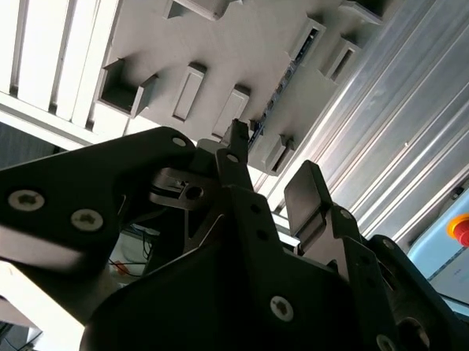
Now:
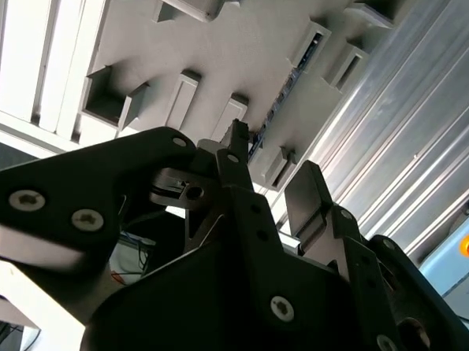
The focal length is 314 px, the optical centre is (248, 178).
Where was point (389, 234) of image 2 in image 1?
[382, 219]
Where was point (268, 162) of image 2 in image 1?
[268, 149]
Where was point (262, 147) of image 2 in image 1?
[262, 134]
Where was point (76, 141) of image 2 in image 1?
[90, 129]
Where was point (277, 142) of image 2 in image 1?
[277, 130]
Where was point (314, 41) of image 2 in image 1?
[310, 36]
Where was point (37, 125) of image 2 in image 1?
[54, 114]
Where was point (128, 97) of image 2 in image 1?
[140, 87]
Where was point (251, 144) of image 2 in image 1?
[252, 131]
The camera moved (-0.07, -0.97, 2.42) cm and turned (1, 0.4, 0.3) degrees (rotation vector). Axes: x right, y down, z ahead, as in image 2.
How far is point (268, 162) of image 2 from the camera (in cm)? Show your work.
Match in image 1: (268, 149)
Lens distortion: small
With the camera's turn undone = (268, 149) rotated by (-1, -0.4, -0.3) degrees = (266, 154)
Disparity in y = 154 - 162 = -8 px, too small to triangulate
Depth ≈ 31.7 cm
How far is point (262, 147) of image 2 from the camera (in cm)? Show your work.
Match in image 1: (262, 134)
Lens distortion: small
With the camera's turn undone = (262, 134) rotated by (-1, -0.4, -0.3) degrees = (260, 140)
Disparity in y = 140 - 147 = -7 px, too small to triangulate
Depth ≈ 30.3 cm
